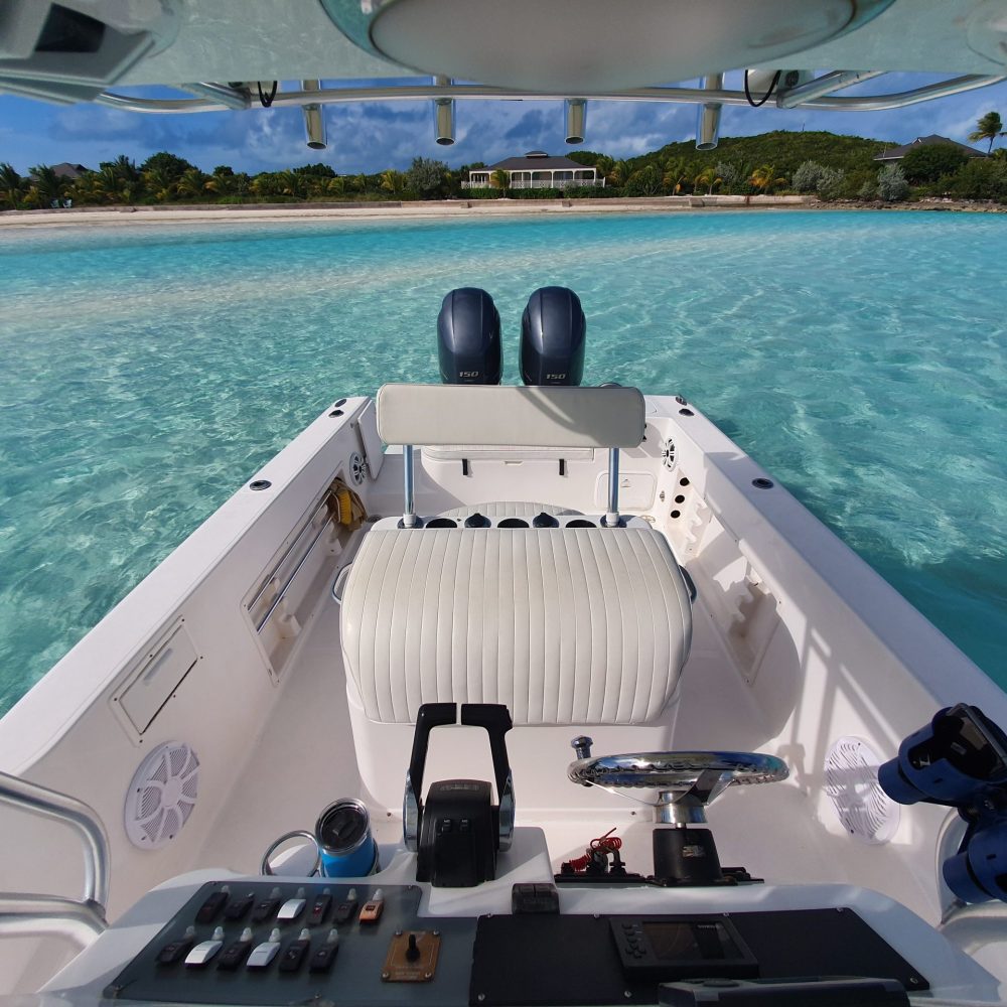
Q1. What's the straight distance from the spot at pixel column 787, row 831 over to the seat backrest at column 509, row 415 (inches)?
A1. 58.2 inches.

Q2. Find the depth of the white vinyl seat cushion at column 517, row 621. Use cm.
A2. 164.6 centimeters.

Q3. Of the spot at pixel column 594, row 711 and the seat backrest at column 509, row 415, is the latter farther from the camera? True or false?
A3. True.

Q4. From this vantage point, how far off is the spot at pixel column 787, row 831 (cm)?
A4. 202.3 centimeters.

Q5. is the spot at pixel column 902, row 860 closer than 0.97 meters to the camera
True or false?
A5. False.

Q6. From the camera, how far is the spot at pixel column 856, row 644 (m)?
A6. 1.856 meters.

